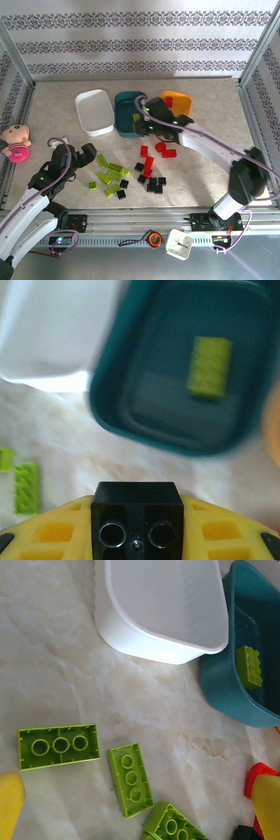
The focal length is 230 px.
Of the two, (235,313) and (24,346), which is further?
(24,346)

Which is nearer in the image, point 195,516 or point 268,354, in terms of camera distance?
point 195,516

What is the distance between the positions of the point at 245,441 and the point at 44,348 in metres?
0.309

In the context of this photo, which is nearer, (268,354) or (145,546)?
(145,546)

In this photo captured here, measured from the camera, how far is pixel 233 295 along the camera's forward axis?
0.285m

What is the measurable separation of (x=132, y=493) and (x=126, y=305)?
0.767ft

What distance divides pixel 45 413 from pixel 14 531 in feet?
0.912

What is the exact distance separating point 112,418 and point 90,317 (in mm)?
178

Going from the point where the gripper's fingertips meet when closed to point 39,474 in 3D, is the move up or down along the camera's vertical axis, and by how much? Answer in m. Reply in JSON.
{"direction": "down", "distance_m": 0.036}

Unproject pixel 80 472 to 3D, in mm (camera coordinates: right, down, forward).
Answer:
(-75, 66, 284)

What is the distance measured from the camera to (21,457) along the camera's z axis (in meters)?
0.313

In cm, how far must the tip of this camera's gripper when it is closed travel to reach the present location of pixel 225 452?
11.7

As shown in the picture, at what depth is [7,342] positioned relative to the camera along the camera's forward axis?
301 mm

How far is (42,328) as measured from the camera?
0.353m

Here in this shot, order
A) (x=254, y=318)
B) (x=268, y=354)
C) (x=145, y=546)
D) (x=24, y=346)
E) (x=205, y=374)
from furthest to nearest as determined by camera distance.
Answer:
(x=24, y=346) → (x=254, y=318) → (x=205, y=374) → (x=268, y=354) → (x=145, y=546)

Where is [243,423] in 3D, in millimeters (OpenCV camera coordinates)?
(98, 3, 222)

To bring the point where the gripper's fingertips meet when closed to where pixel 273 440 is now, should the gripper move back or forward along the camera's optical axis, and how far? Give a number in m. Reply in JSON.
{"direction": "forward", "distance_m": 0.086}

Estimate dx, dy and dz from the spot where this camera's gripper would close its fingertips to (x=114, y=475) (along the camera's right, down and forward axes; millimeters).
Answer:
(-26, 29, 179)

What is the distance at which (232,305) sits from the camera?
0.928 feet

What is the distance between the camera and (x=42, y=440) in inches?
12.22

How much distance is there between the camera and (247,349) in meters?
0.264

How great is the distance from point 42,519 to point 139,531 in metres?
0.030

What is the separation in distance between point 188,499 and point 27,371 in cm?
32.3

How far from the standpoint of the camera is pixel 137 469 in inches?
10.48

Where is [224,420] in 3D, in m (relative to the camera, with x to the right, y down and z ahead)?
(0.091, 0.001, 0.251)

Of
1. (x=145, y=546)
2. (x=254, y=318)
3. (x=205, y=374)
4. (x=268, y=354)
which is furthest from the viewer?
(x=254, y=318)

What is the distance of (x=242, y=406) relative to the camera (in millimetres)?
244
